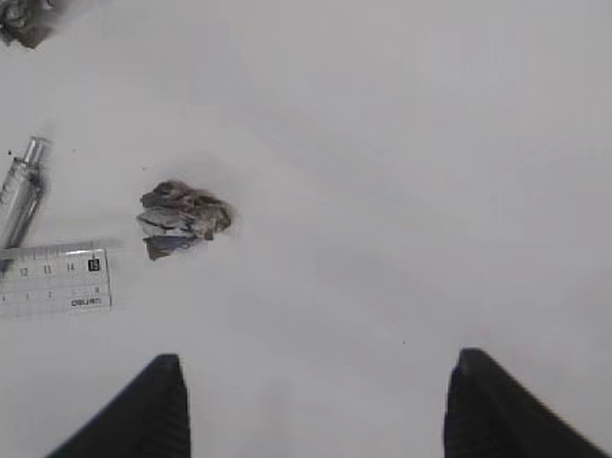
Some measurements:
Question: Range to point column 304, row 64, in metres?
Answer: ~0.287 m

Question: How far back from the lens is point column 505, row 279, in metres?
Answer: ~0.287 m

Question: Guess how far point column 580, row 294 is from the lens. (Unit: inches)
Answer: ~11.2 in

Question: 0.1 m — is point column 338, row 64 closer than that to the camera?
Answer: No

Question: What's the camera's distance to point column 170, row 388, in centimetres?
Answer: ~10.4 cm

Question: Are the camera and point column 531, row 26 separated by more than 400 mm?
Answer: No

